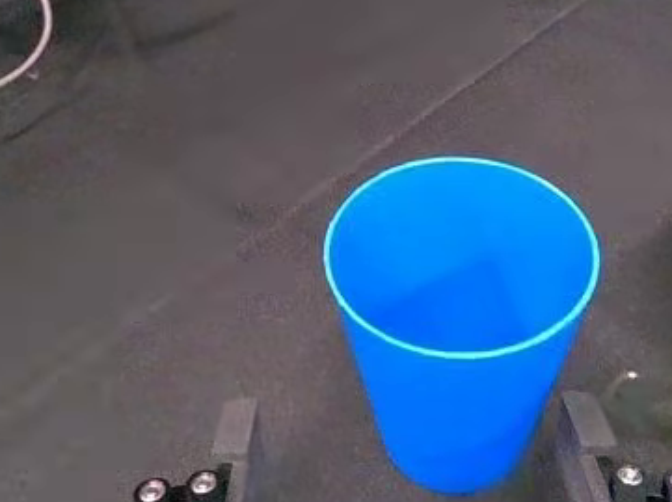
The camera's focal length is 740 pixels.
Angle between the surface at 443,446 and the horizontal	83 deg
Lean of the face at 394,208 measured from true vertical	6 deg
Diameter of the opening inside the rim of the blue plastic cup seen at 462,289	6.1 cm
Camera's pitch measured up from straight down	43 deg
